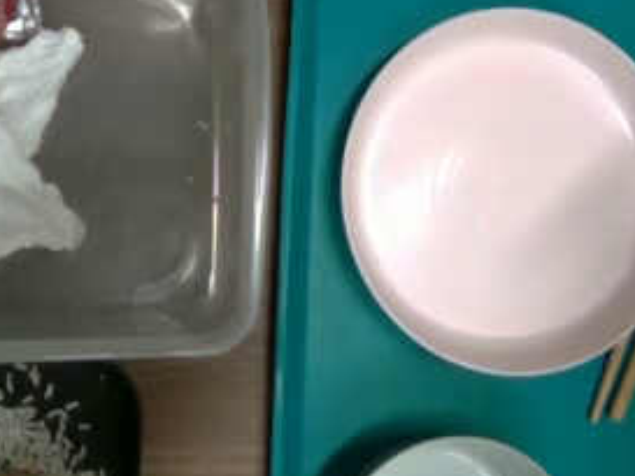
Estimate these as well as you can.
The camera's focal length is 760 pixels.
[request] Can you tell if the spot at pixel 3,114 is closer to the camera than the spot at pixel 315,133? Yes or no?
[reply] Yes.
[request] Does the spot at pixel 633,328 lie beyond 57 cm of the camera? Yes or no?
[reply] No.
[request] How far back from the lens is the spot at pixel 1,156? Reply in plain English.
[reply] I'd estimate 33.2 cm.
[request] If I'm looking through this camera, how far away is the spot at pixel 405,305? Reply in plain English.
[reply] The depth is 39.0 cm.
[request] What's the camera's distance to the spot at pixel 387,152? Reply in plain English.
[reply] Depth: 39.4 cm.
